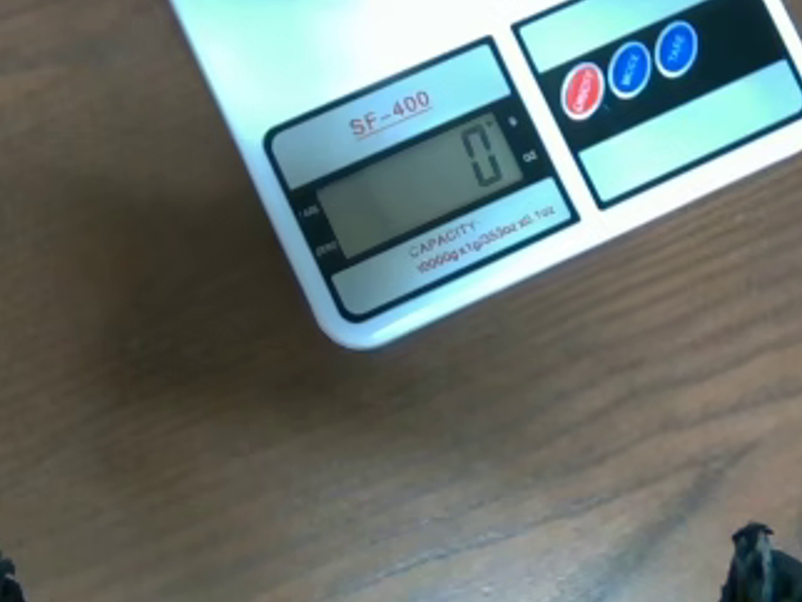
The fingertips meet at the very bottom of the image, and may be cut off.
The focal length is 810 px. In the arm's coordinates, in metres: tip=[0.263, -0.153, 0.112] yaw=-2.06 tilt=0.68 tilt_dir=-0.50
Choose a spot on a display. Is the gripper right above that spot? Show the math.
Display: pixel (454, 170)
Going straight down, the gripper lands at: (369, 539)
Gap right in the picture ≈ 0.021 m
Gap up in the picture ≈ 0.094 m
Picture right, in the arm's axes = (cos(yaw), sin(yaw)) = (cos(-2.06), sin(-2.06)) = (-0.470, -0.883)
Picture up, in the arm's axes = (-sin(yaw), cos(yaw)) = (0.883, -0.470)
Move = gap right × picture right + gap up × picture up = 0.021 × (-0.470, -0.883) + 0.094 × (0.883, -0.470) = (0.073, -0.063) m
Target = tip + move = (0.263, -0.153) + (0.073, -0.063) = (0.336, -0.216) m
Length of the move = √(0.073² + (-0.063)²) = 0.096 m
Lined up (within 0.02 m)? 0.096 ≥ 0.02, so no
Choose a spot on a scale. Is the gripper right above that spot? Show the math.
Scale: pixel (499, 48)
Going straight down, the gripper lands at: (369, 539)
Gap right in the picture ≈ 0.033 m
Gap up in the picture ≈ 0.127 m
Picture right, in the arm's axes = (cos(yaw), sin(yaw)) = (cos(-2.06), sin(-2.06)) = (-0.470, -0.883)
Picture up, in the arm's axes = (-sin(yaw), cos(yaw)) = (0.883, -0.470)
Move = gap right × picture right + gap up × picture up = 0.033 × (-0.470, -0.883) + 0.127 × (0.883, -0.470) = (0.097, -0.089) m
Target = tip + move = (0.263, -0.153) + (0.097, -0.089) = (0.360, -0.242) m
Length of the move = √(0.097² + (-0.089)²) = 0.132 m
Lined up (within 0.02 m)? 0.132 ≥ 0.02, so no
